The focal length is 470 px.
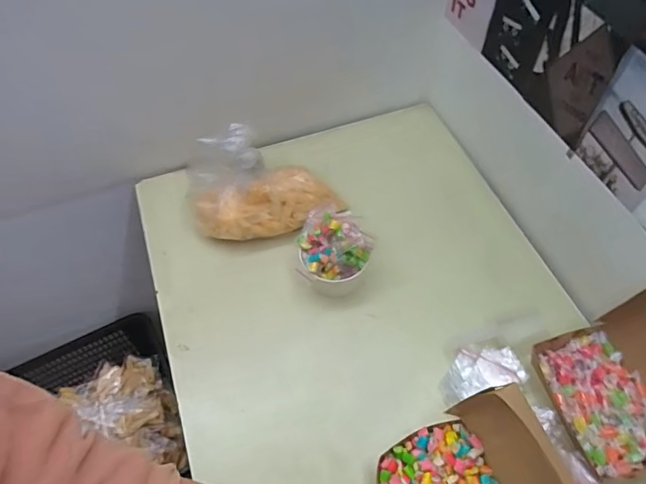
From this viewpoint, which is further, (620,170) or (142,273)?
(142,273)

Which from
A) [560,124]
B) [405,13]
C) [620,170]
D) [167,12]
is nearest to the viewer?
[620,170]

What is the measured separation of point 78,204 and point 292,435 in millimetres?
616

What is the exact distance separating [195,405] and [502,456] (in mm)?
399

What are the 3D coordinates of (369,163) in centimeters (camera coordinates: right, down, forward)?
(8.9, -14.9, 89.3)

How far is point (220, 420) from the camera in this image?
0.63 m

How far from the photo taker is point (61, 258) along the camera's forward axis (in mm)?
1008

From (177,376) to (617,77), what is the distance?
66.8 centimetres

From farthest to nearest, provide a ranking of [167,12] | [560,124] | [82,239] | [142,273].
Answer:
[142,273]
[82,239]
[167,12]
[560,124]

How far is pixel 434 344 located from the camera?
673 mm

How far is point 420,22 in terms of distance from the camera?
0.84 meters

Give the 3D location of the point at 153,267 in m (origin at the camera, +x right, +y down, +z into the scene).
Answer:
(-0.273, 0.042, 0.763)

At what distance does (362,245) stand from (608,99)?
1.152 feet

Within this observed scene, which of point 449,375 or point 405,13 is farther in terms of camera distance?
point 405,13

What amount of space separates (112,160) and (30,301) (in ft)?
1.38

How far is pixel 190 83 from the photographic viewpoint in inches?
31.44

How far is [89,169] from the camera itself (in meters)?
0.88

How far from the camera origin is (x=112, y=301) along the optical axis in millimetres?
1129

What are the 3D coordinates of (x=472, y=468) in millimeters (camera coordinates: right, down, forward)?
(175, 266, 544)

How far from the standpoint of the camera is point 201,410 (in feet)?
2.09

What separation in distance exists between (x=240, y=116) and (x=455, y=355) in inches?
21.98

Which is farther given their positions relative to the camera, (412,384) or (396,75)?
(396,75)

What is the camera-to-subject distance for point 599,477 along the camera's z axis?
55.1 centimetres
